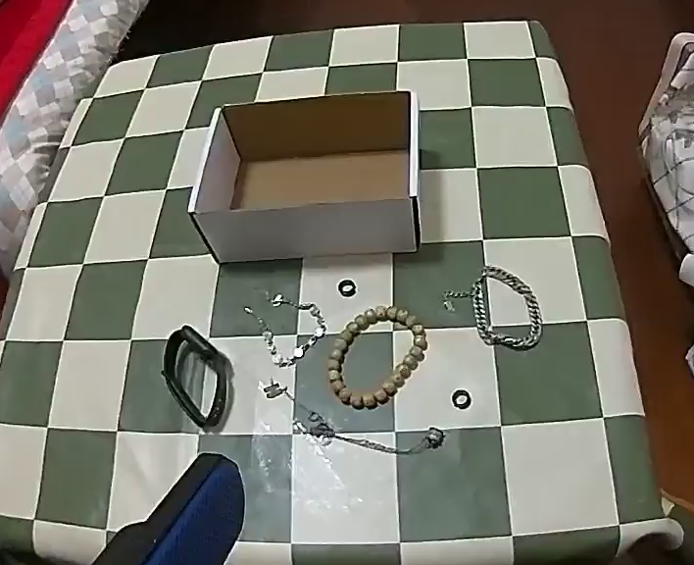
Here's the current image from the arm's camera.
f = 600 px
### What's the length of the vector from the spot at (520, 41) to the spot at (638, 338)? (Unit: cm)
That's roughly 53.0 centimeters.

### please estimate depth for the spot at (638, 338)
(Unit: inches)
Estimated at 35.0 inches.

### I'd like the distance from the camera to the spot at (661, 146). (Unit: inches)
32.6 inches, roughly.

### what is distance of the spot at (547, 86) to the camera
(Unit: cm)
Somewhere near 58.7 centimeters.

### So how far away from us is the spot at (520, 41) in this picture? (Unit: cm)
63.0 centimeters or so.

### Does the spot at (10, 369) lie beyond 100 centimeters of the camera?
No

